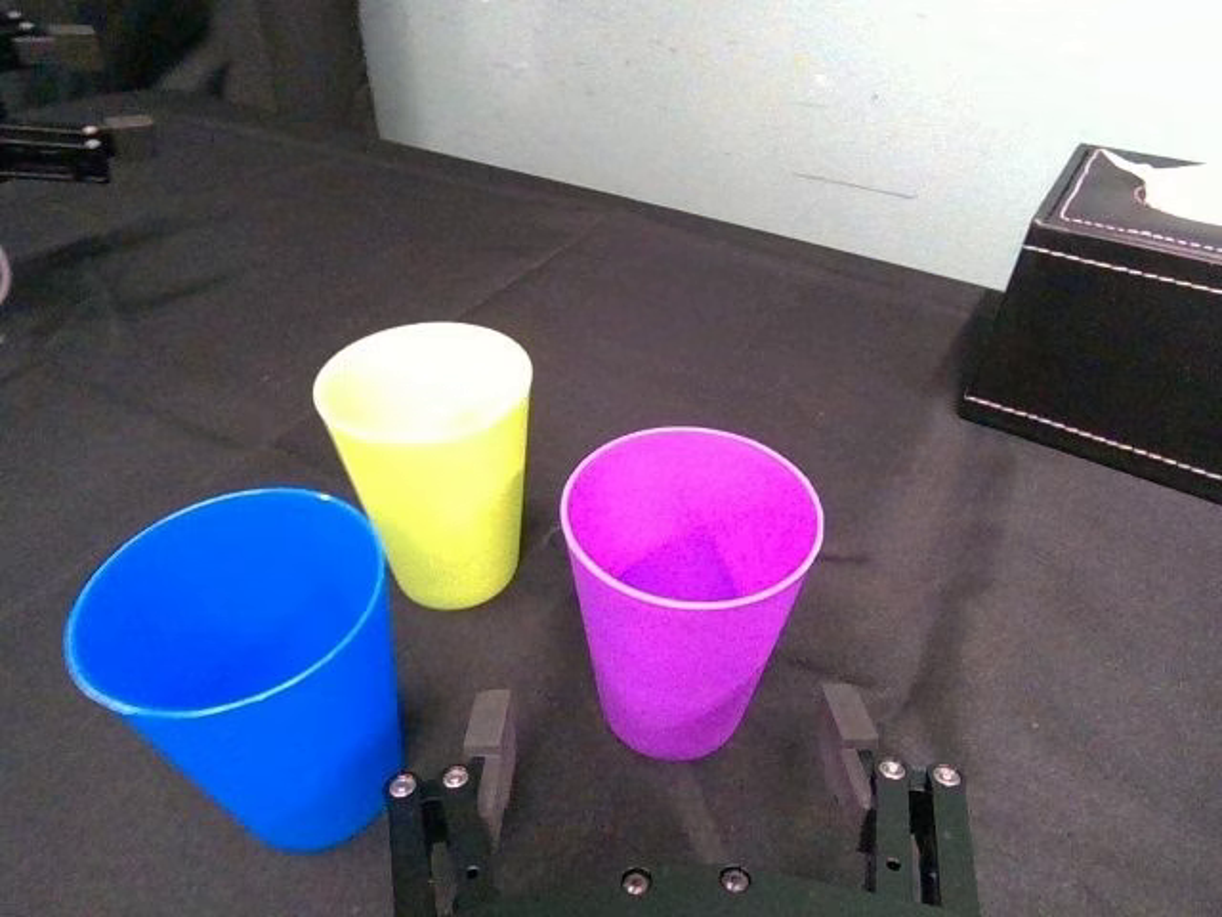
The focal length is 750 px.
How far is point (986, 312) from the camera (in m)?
0.43
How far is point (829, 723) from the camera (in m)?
0.17
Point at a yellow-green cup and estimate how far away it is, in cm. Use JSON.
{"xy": [430, 459], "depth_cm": 20.6}
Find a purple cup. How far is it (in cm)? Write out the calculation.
Location: (690, 574)
Edge pixels: (604, 714), (730, 433)
Span in the image = sqrt((730 - 604)^2 + (714 - 433)^2) = 308 px
Physical span: about 8.9 cm
Distance = focal length * physical span / span in the image = 750 * 8.9 / 308 = 21.7 cm
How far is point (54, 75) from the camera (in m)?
0.71
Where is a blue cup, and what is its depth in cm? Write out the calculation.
Location: (237, 660)
Edge pixels: (139, 535), (402, 753)
Span in the image = sqrt((402 - 139)^2 + (753 - 535)^2) = 342 px
Physical span: about 8.7 cm
Distance = focal length * physical span / span in the image = 750 * 8.7 / 342 = 19.1 cm
